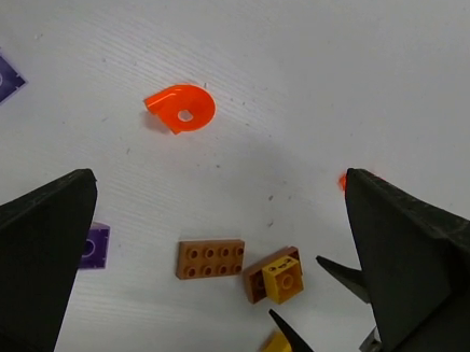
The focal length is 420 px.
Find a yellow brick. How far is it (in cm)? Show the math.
Position in the image: (281, 276)
Edges: (278, 259), (288, 299)
Apparent size = sqrt((288 - 278)^2 + (299 - 259)^2) = 41 px
True size ≈ 3.8 cm
Depth = focal length * true size / apparent size = 420 * 3.8 / 41 = 38.9 cm
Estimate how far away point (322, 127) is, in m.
0.450
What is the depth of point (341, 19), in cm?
45.4
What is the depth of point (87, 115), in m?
0.318
